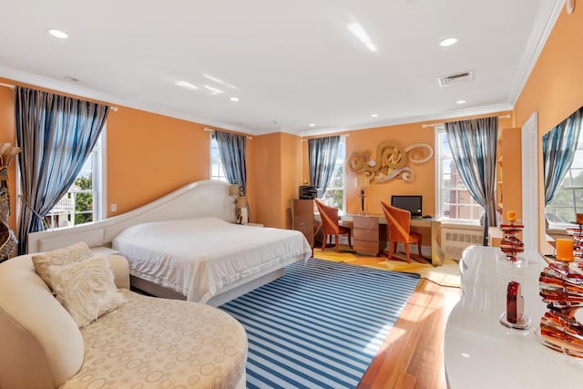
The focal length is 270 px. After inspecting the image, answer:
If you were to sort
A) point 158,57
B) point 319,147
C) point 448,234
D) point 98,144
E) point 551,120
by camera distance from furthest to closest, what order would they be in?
point 319,147 > point 448,234 > point 98,144 > point 158,57 > point 551,120

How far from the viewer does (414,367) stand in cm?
196

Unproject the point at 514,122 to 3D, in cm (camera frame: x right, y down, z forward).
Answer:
(325, -105, 399)

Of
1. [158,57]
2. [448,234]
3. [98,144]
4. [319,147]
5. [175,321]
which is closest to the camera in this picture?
[175,321]

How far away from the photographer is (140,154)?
4016mm

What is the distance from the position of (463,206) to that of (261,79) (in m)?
3.97

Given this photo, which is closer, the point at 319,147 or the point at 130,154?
the point at 130,154

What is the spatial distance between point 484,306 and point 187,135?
4.59 meters

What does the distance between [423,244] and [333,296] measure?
2647 mm

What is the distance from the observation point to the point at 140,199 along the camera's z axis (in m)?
4.02

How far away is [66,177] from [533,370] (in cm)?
420

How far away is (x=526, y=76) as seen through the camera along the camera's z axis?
2.95m

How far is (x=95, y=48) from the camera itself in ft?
8.05

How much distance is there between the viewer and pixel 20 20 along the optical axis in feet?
6.71

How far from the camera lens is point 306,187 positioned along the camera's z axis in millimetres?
5793

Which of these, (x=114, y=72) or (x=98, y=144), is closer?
(x=114, y=72)

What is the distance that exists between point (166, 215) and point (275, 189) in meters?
2.28

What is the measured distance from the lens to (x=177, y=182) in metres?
4.49

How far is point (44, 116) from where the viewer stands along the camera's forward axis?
3.08 m

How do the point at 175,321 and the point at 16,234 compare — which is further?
the point at 16,234

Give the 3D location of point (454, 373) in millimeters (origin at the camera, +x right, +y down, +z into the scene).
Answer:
(456, 504, 768)

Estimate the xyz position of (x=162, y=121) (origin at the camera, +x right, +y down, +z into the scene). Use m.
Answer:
(-2.02, -1.14, 4.30)

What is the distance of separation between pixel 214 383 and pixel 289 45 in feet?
8.15
